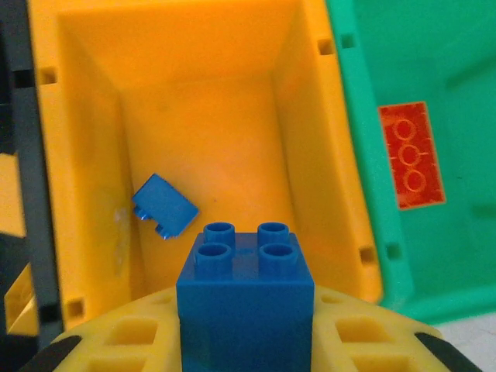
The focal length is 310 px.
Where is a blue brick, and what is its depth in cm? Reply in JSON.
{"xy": [244, 291], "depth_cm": 6.7}
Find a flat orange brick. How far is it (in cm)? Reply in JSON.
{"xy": [411, 155], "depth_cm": 18.5}
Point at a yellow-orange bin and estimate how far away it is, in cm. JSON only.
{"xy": [310, 155], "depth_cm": 14.9}
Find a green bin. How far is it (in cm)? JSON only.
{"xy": [434, 70], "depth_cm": 21.4}
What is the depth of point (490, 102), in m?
0.180
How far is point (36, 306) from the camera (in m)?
0.111
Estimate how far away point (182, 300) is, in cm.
6.7
